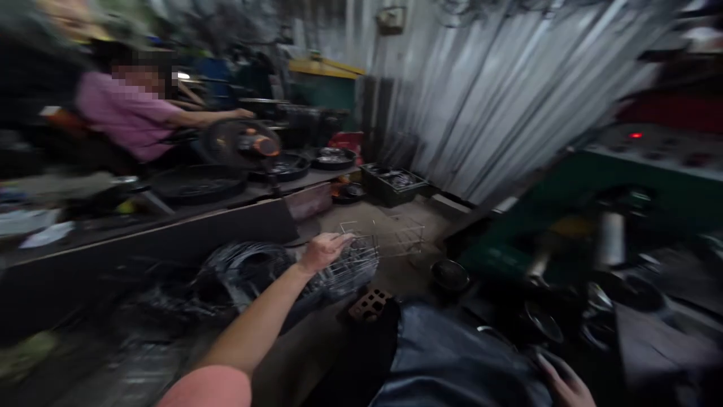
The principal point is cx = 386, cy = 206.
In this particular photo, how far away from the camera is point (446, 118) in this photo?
1261 millimetres

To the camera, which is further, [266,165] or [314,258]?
[266,165]

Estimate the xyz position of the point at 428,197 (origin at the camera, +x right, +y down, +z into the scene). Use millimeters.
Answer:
(387, -112, 1663)

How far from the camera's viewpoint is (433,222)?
1508mm

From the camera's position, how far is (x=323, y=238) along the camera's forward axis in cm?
35.1

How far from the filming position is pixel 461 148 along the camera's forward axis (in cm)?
130.9

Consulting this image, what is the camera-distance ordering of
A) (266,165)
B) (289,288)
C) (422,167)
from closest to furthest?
1. (289,288)
2. (266,165)
3. (422,167)

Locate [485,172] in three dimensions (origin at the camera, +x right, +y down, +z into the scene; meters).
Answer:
(0.716, -0.333, 1.300)

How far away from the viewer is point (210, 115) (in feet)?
3.073

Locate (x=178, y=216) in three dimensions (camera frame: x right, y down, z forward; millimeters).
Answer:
(-922, 58, 795)

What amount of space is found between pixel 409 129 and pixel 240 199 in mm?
1378

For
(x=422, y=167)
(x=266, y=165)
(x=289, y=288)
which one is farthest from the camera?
(x=422, y=167)

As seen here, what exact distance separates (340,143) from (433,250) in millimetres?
1263

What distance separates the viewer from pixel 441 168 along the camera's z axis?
1527 mm

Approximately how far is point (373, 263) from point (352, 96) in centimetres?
153.8

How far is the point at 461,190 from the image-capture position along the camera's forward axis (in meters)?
1.538

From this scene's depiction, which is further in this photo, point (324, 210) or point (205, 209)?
point (324, 210)

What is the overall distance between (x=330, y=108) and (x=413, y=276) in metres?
1.546

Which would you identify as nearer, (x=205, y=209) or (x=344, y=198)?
(x=205, y=209)

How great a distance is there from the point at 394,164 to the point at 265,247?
1245 mm

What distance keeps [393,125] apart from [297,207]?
1228mm

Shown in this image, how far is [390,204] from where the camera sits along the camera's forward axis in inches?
65.13

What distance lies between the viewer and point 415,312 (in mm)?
472
